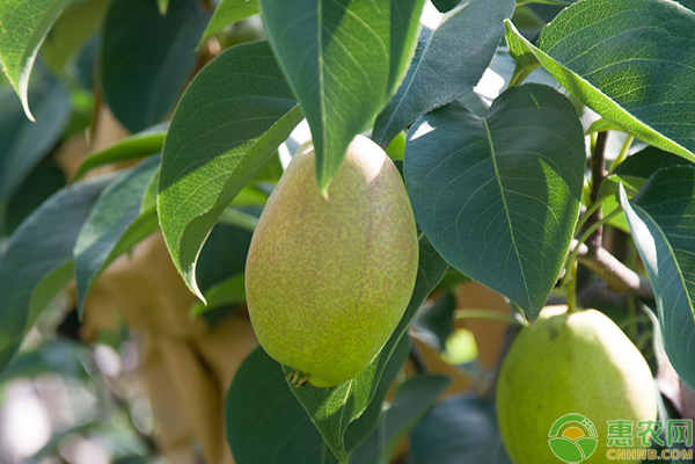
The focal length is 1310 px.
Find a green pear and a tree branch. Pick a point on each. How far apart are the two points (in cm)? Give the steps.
Green pear: at (331, 263), depth ≈ 42.9 cm
Tree branch: at (614, 273), depth ≈ 55.6 cm
Gap across the image ≈ 11.9 cm
Depth gap = 55.6 - 42.9 = 12.7 cm
Total distance = √(gap across the image² + depth gap²) = √(11.9² + 12.7²) = 17.4 cm
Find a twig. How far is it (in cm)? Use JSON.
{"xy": [597, 189], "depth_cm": 55.8}
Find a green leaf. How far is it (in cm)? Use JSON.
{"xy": [220, 144], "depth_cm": 51.7}
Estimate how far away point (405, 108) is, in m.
0.479
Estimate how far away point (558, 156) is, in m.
0.480
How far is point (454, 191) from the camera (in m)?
0.481
